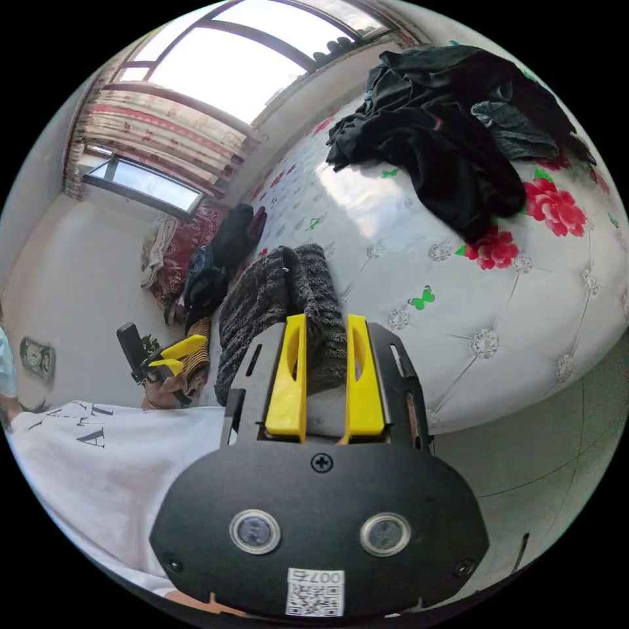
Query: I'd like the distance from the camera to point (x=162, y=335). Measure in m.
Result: Approx. 1.75m
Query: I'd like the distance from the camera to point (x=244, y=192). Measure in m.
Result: Approx. 1.93m
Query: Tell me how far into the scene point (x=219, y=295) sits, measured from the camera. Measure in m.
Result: Approx. 1.23m
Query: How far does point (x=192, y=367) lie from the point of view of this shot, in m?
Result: Approx. 1.07m
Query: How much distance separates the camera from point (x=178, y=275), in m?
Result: Approx. 1.59m
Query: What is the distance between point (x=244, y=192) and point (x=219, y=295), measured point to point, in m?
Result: Approx. 1.61m
